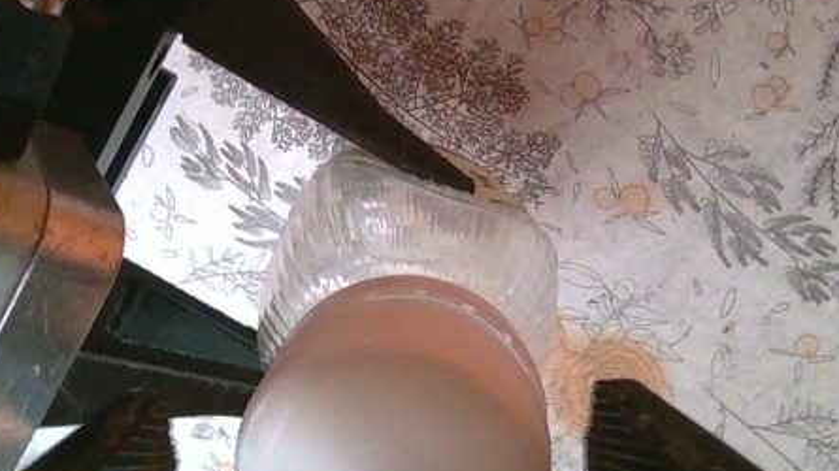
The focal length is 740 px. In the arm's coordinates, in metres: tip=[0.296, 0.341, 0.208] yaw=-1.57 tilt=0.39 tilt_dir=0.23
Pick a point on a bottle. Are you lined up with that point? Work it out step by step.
Bottle: at (394, 451)
Spot straight below the gripper: (382, 420)
Gap right in the image ≈ 0.002 m
Gap up in the image ≈ -0.002 m
Image right, in the arm's axes = (cos(yaw), sin(yaw)) = (cos(-1.57), sin(-1.57)) = (0.001, -1.000)
Image up, in the arm's axes = (-sin(yaw), cos(yaw)) = (1.000, 0.001)
Move = gap right × image right + gap up × image up = 0.002 × (0.001, -1.000) + (-0.002) × (1.000, 0.001) = (-0.002, -0.002) m
Goal = tip + move = (0.296, 0.341) + (-0.002, -0.002) = (0.294, 0.339) m
Length of the move = √((-0.002)² + (-0.002)²) = 0.003 m
Lined up (within 0.02 m)? 0.003 < 0.02, so yes
